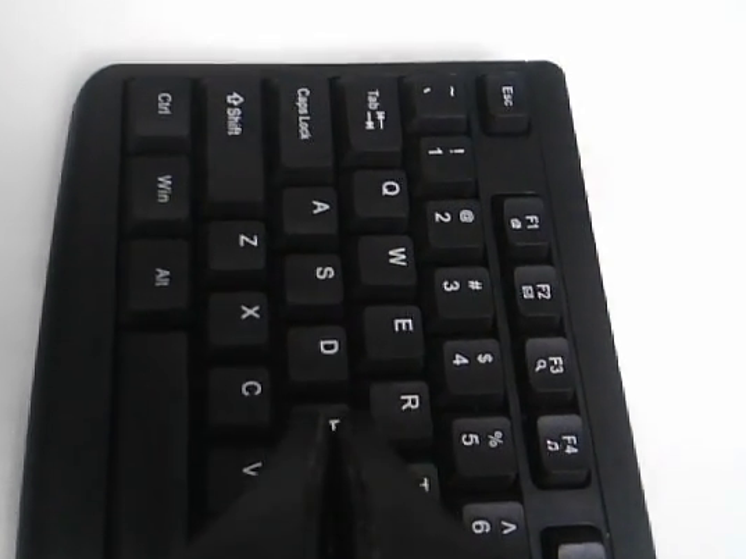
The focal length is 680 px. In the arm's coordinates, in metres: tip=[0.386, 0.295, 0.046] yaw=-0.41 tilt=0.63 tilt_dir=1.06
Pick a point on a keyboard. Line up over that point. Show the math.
Keyboard: at (286, 239)
Going straight down, the gripper lands at: (315, 497)
Error right in the image ≈ -0.008 m
Error up in the image ≈ 0.064 m
Image right, in the arm's axes = (cos(yaw), sin(yaw)) = (cos(-0.41), sin(-0.41)) = (0.917, -0.399)
Image up, in the arm's axes = (-sin(yaw), cos(yaw)) = (0.399, 0.917)
Move = error right · image right + error up · image up = -0.008 · (0.917, -0.399) + 0.064 · (0.399, 0.917) = (0.018, 0.062) m
Target = tip + move = (0.386, 0.295) + (0.018, 0.062) = (0.404, 0.357) m
Length of the move = √(0.018² + 0.062²) = 0.065 m
Lined up before the move (within 0.02 m)? 0.065 ≥ 0.02, so no
